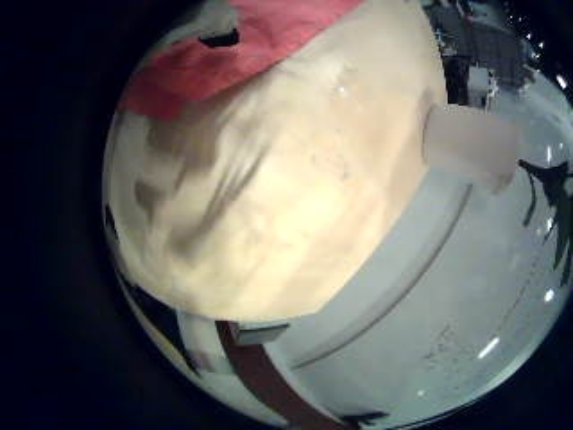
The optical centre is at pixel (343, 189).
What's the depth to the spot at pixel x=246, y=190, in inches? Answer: 4.1 inches
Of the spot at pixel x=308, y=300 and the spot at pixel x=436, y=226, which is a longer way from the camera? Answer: the spot at pixel x=436, y=226
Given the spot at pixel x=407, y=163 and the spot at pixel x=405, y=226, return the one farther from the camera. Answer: the spot at pixel x=405, y=226
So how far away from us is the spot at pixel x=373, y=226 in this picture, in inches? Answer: 11.0 inches
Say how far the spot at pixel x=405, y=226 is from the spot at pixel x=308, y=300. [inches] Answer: 25.8 inches
